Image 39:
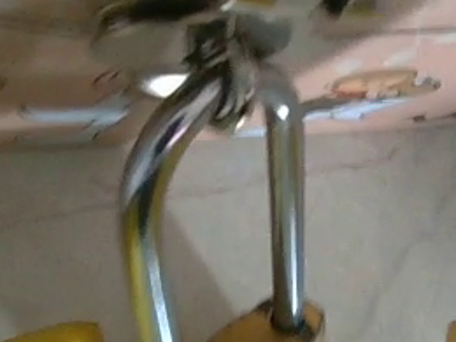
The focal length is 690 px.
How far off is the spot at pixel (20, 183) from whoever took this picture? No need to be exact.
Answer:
Roughly 11 cm from the viewpoint.
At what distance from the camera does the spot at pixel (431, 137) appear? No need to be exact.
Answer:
That's 16 cm.
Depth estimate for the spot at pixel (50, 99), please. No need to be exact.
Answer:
Estimated at 8 cm.
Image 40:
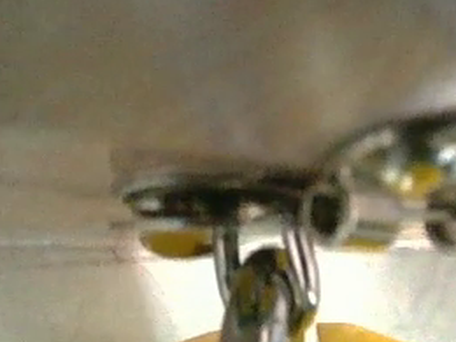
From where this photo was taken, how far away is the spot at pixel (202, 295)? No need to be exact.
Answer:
11 cm.
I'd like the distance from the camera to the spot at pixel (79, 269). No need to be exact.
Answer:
Depth: 10 cm.
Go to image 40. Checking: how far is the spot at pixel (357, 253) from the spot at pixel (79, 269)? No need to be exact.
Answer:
Just about 6 cm.
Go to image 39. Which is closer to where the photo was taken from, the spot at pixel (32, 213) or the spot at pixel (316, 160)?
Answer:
Closer: the spot at pixel (32, 213)
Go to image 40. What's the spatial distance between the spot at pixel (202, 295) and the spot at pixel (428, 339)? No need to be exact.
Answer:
Estimated: 6 cm.
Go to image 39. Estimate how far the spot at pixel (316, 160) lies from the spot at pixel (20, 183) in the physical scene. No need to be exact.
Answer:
I'd say 6 cm.
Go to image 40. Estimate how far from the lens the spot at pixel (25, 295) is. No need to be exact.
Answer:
Estimated at 10 cm.
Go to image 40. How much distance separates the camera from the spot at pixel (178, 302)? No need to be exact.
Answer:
About 11 cm.
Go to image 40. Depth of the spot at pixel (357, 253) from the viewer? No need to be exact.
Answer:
Roughly 14 cm from the viewpoint.
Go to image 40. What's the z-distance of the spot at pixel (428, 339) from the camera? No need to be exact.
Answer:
It's roughly 15 cm from the lens.
